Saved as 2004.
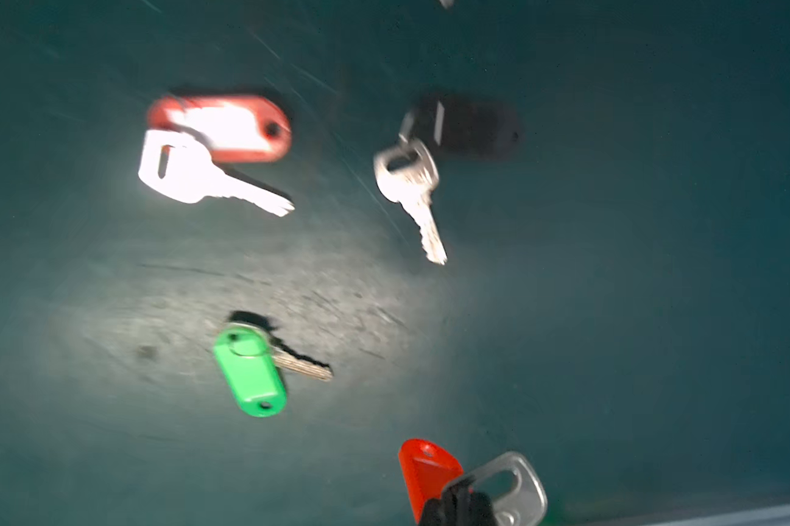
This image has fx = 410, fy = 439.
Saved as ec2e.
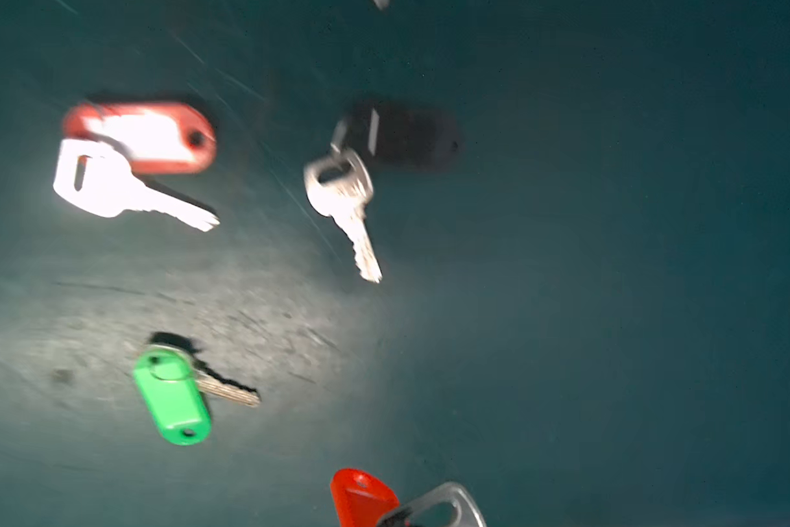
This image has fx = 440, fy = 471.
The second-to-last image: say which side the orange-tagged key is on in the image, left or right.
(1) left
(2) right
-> 1
